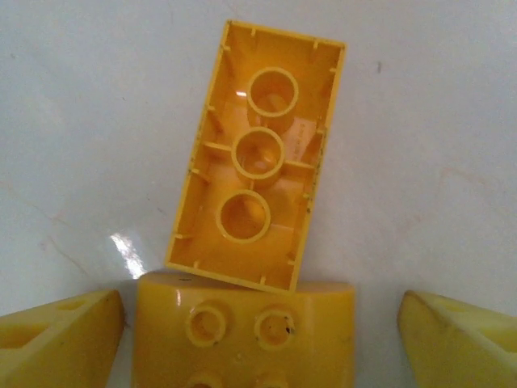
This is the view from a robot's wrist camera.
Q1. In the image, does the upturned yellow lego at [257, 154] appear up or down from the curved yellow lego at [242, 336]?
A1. up

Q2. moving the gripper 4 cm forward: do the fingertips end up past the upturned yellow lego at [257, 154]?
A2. yes

